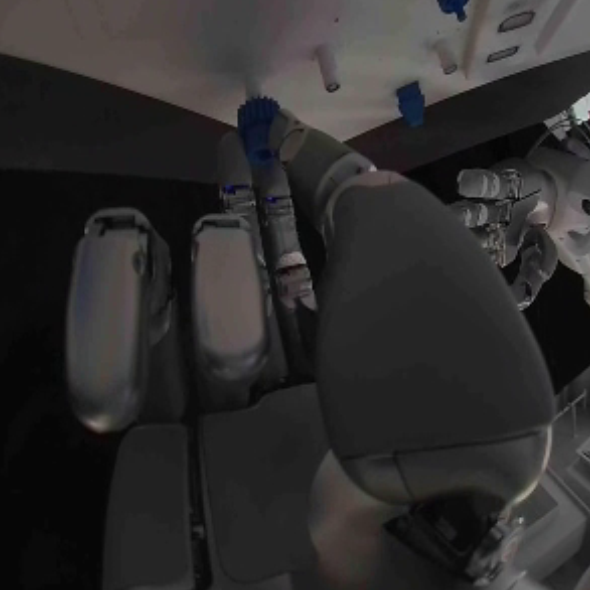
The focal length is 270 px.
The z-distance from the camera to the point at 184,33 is 8 cm.
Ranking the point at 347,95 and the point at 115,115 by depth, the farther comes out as the point at 347,95.
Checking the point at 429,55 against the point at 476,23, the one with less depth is the point at 476,23.
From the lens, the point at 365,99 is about 17 cm away.
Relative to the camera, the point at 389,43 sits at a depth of 11 cm.
